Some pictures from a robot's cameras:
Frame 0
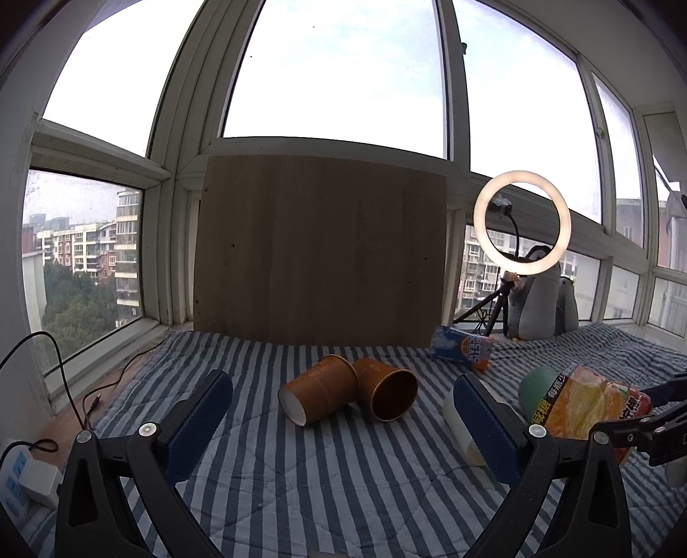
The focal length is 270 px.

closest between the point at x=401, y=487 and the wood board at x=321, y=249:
The point at x=401, y=487
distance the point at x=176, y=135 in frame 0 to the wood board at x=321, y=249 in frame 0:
46.9 cm
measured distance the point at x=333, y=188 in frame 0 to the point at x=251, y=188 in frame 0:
17.6 cm
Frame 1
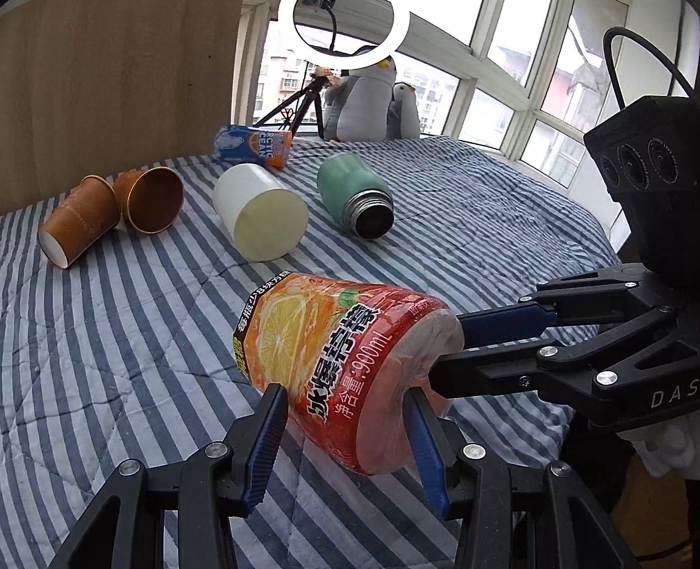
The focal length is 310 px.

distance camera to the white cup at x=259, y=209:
24.9 cm
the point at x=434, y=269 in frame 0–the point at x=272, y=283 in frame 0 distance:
35.4 cm
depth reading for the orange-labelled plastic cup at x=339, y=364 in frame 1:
10.7 cm
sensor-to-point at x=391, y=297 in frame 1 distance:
12.0 cm
